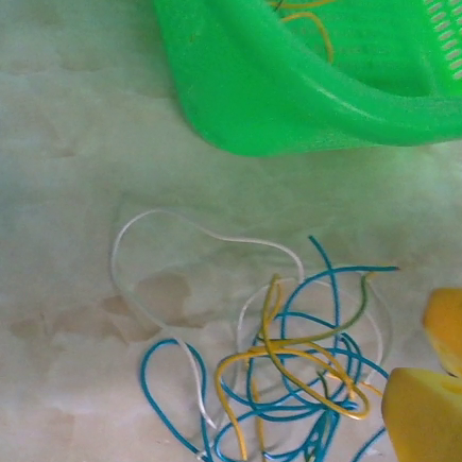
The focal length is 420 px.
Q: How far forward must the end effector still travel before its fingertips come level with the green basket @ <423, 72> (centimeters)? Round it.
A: 23 cm
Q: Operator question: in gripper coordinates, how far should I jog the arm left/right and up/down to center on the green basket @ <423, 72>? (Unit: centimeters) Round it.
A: 17 cm to the right and 5 cm up
